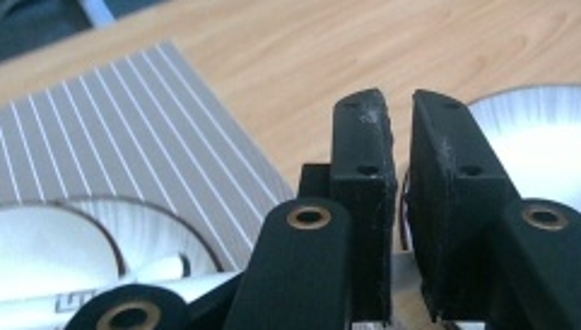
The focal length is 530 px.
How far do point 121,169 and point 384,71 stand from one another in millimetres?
193

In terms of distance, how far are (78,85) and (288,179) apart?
0.202 meters

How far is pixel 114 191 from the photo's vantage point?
33.8 centimetres

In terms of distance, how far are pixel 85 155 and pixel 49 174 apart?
0.024 metres

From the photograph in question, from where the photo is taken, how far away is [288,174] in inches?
12.76

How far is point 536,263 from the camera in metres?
0.060

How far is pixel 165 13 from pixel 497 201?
45.0 centimetres

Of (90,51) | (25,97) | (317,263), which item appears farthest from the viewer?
(90,51)

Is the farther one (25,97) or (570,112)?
(25,97)

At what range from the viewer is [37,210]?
236 millimetres

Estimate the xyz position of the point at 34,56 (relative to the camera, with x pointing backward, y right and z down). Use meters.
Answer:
(-0.458, -0.214, -0.092)

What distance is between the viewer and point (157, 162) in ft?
1.145

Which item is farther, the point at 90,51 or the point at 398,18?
the point at 90,51

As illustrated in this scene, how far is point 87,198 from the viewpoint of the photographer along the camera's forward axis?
11.52 inches

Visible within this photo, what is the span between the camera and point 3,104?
0.416 meters

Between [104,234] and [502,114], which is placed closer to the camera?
[104,234]

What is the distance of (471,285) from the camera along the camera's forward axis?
8.2cm

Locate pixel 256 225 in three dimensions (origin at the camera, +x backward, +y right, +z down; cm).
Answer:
(-30.3, -1.8, 3.3)

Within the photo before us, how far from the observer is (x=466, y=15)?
1.346ft

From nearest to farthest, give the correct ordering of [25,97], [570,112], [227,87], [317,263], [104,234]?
[317,263] → [104,234] → [570,112] → [227,87] → [25,97]

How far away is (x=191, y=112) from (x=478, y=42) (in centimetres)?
22.1

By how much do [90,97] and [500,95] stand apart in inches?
11.58

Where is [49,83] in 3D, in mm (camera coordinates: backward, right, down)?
(-427, -187, -65)
